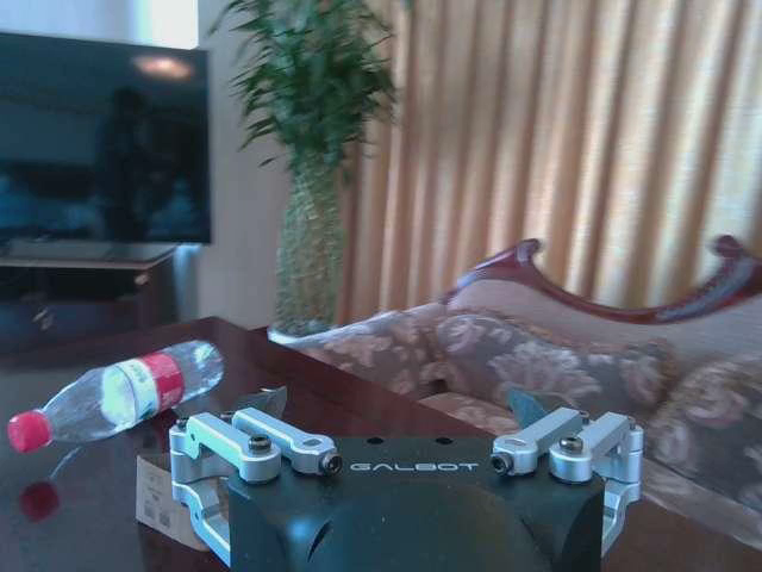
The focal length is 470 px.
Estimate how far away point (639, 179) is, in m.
1.834
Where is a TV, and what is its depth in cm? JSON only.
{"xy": [101, 132], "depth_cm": 216.3}
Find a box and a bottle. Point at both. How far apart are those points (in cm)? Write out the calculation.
Box: at (151, 493), depth ~ 33.1 cm
Bottle: at (119, 393), depth ~ 43.8 cm
Offset across the image ~ 9.5 cm
Depth offset = 43.8 - 33.1 = 10.7 cm
Distance = sqrt(offset across the image**2 + depth offset**2) = sqrt(9.5**2 + 10.7**2) = 14.3 cm
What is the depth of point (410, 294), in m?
2.649
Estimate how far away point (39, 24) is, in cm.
218.5
